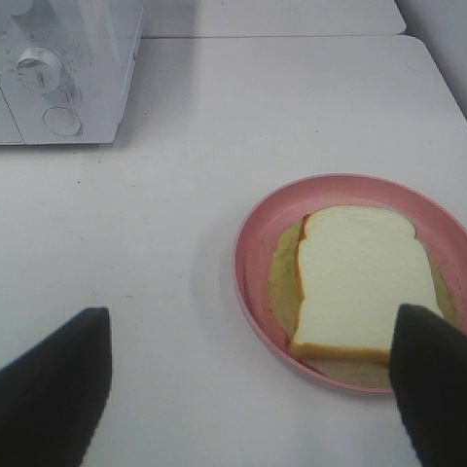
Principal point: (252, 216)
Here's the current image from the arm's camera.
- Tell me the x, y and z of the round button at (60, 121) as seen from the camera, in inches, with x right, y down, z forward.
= -7.5, -3.7, 19.3
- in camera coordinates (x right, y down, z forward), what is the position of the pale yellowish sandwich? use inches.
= 3.3, 1.3, 14.7
